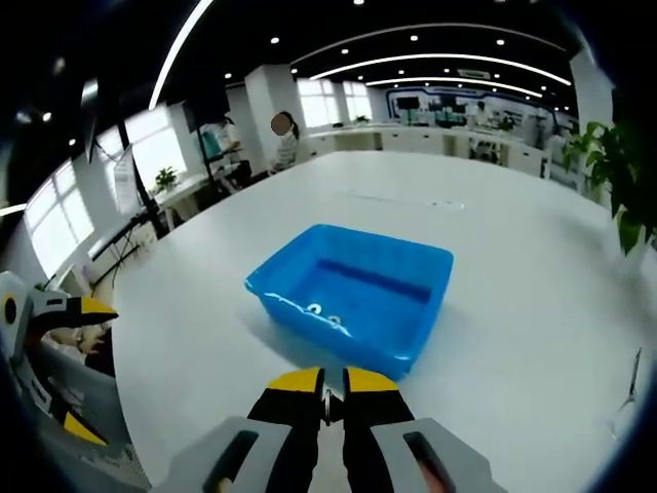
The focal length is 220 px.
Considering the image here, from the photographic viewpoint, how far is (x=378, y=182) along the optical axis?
518mm

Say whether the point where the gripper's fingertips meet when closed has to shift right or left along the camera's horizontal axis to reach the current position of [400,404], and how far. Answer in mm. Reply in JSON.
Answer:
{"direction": "right", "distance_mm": 23}

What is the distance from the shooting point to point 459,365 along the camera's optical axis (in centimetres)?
14.3

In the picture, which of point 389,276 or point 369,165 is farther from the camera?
point 369,165

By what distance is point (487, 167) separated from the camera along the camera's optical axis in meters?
0.572

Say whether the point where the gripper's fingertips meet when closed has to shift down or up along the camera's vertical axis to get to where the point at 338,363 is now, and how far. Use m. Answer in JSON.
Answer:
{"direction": "down", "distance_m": 0.022}

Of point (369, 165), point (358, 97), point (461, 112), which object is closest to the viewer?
point (369, 165)

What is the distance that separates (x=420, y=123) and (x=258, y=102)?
12.605 ft

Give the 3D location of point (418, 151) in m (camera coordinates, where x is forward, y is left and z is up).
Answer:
(2.141, -1.027, 1.327)

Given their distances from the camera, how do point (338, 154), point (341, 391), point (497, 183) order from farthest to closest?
point (338, 154) > point (497, 183) > point (341, 391)

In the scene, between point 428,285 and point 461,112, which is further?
point 461,112

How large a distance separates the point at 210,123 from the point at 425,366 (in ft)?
6.776

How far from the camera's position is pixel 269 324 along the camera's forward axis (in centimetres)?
21.9

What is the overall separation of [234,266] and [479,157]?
14.417 ft

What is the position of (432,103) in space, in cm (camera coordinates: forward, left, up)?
(381.6, -253.0, 400.4)

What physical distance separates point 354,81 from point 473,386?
6843mm

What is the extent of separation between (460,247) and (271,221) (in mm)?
354

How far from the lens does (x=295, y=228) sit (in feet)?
1.263

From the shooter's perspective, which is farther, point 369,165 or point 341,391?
point 369,165

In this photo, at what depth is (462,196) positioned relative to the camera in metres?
0.389

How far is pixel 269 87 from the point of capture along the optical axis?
293.6cm

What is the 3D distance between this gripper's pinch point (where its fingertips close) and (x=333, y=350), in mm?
52

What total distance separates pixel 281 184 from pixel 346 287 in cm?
55.4

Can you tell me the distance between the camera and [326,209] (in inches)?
16.83

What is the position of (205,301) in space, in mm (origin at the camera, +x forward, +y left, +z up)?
(264, 173, -51)

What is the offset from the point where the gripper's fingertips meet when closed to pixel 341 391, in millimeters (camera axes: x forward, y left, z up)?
(24, -5, -37)

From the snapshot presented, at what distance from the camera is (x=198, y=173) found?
355.6 centimetres
